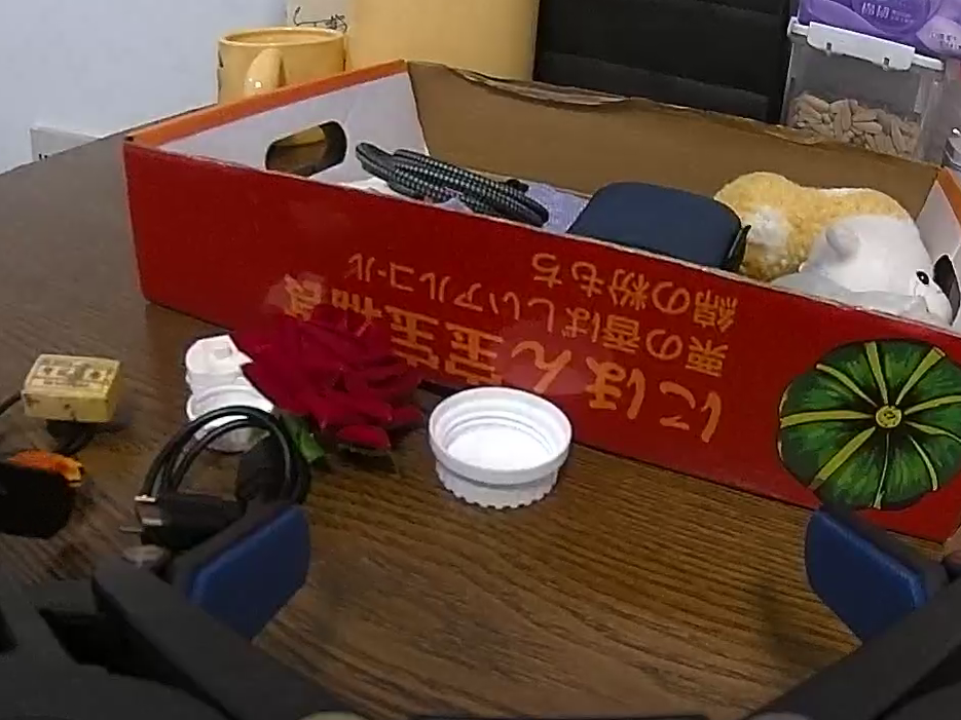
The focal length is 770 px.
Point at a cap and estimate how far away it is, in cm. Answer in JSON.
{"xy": [497, 442], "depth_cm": 21.5}
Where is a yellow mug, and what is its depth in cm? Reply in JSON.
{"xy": [269, 58], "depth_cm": 45.8}
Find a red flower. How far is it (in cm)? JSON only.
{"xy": [327, 368], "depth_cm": 20.9}
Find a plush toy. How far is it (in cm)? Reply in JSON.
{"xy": [852, 248], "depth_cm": 27.0}
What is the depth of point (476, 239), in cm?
21.9
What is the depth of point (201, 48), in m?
0.88
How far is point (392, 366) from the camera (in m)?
0.22
